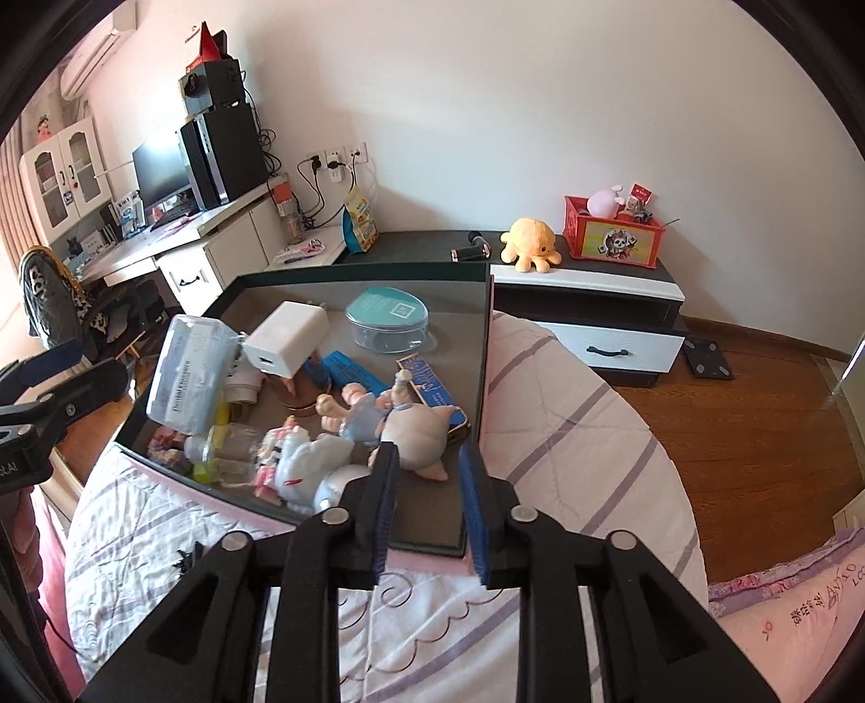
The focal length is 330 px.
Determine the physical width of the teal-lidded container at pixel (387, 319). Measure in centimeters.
around 6.6 cm
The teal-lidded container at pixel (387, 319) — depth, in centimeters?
around 26.3 cm
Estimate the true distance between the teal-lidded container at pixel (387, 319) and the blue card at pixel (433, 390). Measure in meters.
around 0.072 m
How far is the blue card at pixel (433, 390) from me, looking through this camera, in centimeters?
around 23.1 cm
